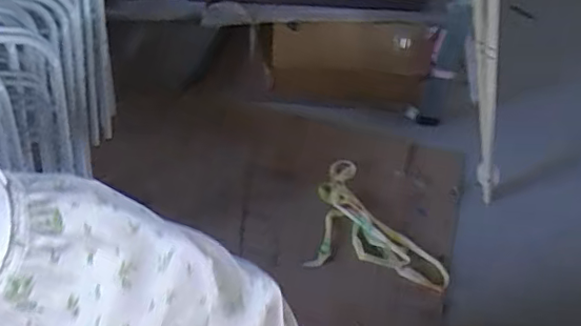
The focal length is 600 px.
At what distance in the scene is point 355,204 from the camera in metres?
1.539

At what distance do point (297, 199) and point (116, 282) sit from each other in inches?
54.72

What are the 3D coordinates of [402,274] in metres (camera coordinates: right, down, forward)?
(0.262, 0.263, 1.405)

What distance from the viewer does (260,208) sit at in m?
1.773

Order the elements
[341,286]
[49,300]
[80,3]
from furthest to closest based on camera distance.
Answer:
[80,3], [341,286], [49,300]

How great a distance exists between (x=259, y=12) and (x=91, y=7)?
19.72 inches

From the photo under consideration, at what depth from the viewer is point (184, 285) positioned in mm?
359

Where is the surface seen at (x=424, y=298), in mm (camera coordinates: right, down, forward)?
(293, 296, 1315)

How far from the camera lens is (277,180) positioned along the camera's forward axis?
175.7cm

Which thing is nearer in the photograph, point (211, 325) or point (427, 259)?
point (211, 325)

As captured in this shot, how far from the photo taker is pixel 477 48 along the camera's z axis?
4.675ft

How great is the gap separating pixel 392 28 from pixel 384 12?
85 mm

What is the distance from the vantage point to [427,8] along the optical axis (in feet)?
5.925

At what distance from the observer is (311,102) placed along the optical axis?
2.007 m

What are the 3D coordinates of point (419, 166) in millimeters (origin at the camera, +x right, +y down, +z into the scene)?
(356, 11, 1672)

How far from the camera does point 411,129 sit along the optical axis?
6.156 ft

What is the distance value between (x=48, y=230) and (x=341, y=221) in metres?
1.246

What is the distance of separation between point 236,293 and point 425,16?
159.6 cm

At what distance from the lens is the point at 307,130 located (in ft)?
5.644

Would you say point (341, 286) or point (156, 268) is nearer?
point (156, 268)

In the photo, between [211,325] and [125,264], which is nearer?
[125,264]

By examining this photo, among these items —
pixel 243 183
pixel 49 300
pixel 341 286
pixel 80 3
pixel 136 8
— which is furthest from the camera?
pixel 136 8

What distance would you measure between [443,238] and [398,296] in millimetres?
386
